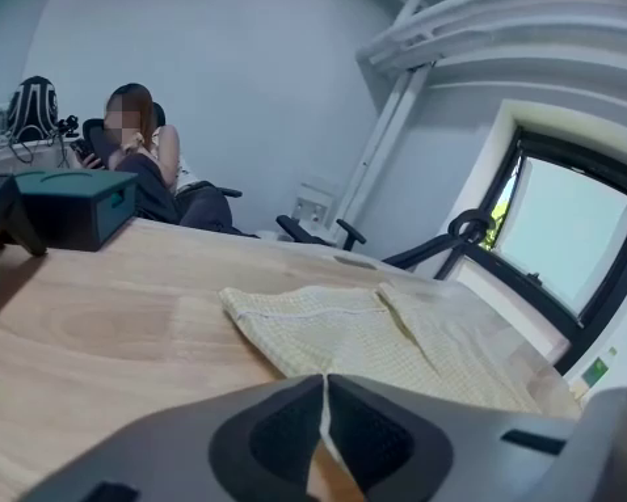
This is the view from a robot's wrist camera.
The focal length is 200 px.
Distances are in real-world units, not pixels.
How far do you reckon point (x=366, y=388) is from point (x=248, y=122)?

about 178.5 centimetres

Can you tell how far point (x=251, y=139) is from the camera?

about 146.5 centimetres

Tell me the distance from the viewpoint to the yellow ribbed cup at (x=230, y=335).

no yellow ribbed cup in view

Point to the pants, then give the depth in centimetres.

(x=387, y=338), 20.6 centimetres

